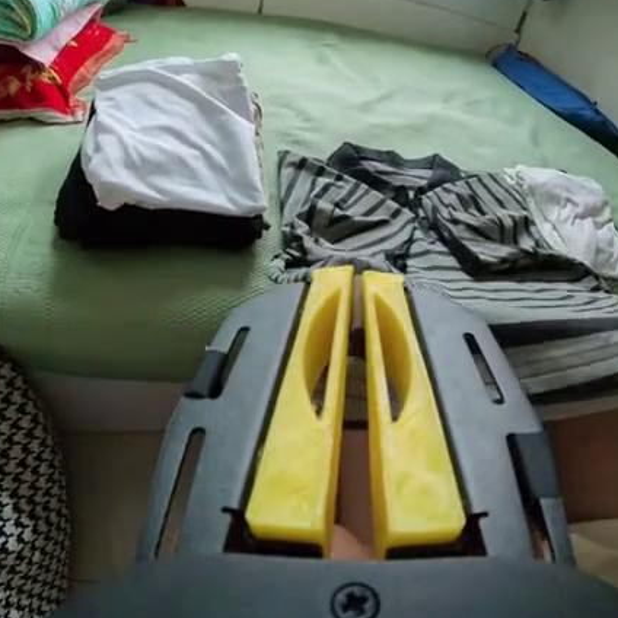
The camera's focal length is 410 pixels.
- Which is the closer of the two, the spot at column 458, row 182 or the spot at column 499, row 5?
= spot at column 458, row 182
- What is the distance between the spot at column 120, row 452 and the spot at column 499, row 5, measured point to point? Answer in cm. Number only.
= 269.9
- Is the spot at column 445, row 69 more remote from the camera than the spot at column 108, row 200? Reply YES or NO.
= YES
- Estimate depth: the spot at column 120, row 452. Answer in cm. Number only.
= 90.3
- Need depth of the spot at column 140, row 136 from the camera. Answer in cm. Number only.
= 58.6
